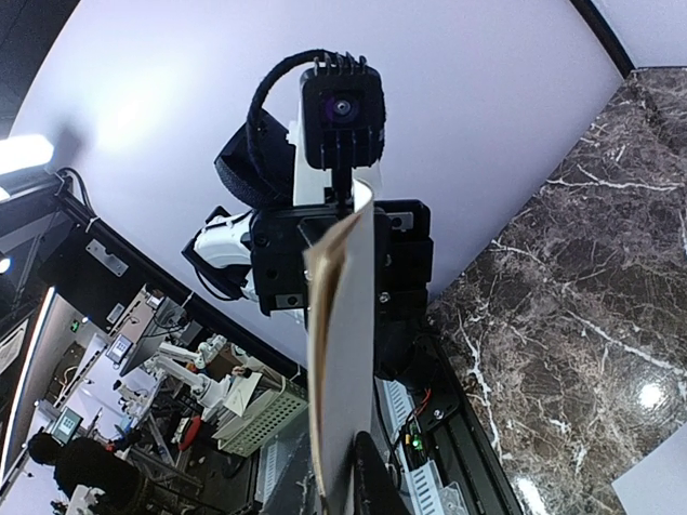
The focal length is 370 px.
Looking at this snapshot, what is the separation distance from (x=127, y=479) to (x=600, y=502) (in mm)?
2727

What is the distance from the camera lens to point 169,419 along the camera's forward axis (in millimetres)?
3143

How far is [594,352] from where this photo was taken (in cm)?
35.1

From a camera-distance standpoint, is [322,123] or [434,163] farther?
[434,163]

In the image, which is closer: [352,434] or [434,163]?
[352,434]

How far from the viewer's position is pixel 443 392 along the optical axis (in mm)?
507

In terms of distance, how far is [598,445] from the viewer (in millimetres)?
277

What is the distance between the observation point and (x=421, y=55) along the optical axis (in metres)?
0.584

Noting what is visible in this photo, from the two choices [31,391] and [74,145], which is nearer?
[74,145]

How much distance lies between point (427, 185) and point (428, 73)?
0.681 feet

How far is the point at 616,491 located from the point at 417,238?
311 millimetres

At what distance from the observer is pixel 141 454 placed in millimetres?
2576

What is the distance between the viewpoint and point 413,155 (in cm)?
64.4

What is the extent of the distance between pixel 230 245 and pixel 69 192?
0.477m

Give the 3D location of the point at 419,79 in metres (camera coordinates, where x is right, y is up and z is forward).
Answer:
(0.136, 0.315, 0.598)

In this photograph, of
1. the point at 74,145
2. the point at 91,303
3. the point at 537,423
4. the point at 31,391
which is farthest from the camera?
the point at 31,391

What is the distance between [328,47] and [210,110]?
0.767 ft

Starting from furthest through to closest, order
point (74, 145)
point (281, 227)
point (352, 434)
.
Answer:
point (74, 145)
point (281, 227)
point (352, 434)

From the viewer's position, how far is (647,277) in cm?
34.0

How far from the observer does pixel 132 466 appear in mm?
2046

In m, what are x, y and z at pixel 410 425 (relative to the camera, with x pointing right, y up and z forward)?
(0.102, -0.253, 0.515)

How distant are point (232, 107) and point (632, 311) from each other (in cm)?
66.8

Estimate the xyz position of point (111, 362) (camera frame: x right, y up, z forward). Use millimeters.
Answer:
(-2497, -1144, 3362)
